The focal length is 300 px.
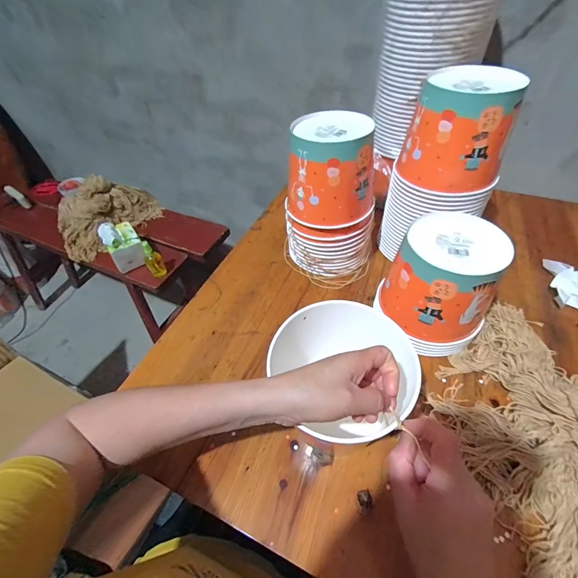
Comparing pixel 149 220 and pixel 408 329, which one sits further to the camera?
pixel 149 220

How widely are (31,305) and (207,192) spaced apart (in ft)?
3.61

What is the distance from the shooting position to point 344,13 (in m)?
0.63

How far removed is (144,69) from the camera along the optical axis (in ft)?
2.89

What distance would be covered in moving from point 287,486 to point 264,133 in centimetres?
90.4

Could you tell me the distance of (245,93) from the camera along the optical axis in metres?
0.85

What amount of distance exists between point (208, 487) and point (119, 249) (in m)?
0.73

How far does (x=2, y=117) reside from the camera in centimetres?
136.6

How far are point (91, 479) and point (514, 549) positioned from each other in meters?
0.44

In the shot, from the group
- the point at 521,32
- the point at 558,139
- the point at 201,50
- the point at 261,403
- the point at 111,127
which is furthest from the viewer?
the point at 111,127

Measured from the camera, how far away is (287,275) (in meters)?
0.60

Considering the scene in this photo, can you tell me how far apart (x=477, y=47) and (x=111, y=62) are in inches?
39.49

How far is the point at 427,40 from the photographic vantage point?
0.47 metres

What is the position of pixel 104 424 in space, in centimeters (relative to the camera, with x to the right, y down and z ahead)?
(-17.4, 12.8, 28.0)

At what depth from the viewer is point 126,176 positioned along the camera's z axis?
125.1cm

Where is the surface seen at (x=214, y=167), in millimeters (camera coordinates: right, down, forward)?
(-266, -432, 1058)

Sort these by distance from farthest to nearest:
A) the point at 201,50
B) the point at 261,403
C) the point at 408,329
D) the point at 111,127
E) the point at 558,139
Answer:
the point at 111,127 → the point at 201,50 → the point at 558,139 → the point at 408,329 → the point at 261,403

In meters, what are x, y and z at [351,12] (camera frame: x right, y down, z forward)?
(0.132, -0.579, 0.621)

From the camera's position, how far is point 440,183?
46.0 cm

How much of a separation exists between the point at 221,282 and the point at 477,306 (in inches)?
17.47

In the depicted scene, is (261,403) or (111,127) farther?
(111,127)

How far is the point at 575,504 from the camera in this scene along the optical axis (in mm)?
321

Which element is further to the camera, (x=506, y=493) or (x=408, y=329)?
(x=408, y=329)
